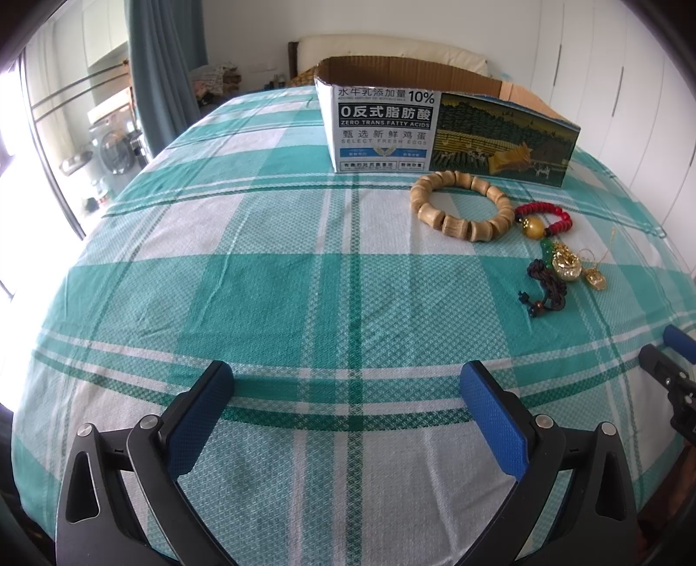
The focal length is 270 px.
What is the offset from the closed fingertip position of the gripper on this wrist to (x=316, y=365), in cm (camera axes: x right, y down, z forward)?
(-1.3, -0.1, -1.6)

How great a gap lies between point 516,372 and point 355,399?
8.0 centimetres

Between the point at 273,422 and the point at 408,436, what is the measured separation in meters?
0.055

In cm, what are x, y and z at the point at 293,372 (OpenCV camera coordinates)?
(-2.3, 3.7, 11.2)

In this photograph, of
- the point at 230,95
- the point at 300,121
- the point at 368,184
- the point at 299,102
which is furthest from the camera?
the point at 230,95

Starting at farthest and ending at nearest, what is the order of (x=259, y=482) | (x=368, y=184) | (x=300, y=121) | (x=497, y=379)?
(x=300, y=121) → (x=368, y=184) → (x=497, y=379) → (x=259, y=482)

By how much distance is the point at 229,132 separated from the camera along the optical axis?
32.4 cm

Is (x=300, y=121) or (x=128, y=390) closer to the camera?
(x=128, y=390)

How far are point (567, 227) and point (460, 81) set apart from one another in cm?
28.4

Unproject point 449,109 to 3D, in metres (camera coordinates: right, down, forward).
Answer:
(0.085, -0.146, 0.172)

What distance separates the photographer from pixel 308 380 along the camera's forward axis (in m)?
0.110

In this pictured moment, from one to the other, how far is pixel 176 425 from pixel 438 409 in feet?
0.324

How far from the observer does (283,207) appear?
189 millimetres

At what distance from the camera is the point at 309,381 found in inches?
4.32

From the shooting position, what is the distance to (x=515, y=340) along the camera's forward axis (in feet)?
0.390

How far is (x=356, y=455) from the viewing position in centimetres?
9.0

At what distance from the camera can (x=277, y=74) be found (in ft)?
5.857

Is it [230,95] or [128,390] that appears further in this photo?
[230,95]

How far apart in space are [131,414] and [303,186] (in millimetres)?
200

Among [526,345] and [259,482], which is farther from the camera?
[526,345]

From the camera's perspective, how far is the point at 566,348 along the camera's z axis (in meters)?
0.113

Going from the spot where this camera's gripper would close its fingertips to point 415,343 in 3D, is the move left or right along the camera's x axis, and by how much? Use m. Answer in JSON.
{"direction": "right", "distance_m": 0.033}

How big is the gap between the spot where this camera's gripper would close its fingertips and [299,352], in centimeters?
2.5

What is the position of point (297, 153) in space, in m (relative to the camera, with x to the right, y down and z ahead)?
(-0.050, -0.142, 0.253)

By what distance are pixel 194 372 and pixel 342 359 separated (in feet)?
0.237

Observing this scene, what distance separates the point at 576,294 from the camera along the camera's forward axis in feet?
0.444

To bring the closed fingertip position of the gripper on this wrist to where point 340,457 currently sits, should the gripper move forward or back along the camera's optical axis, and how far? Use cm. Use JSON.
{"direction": "back", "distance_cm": 4.1}
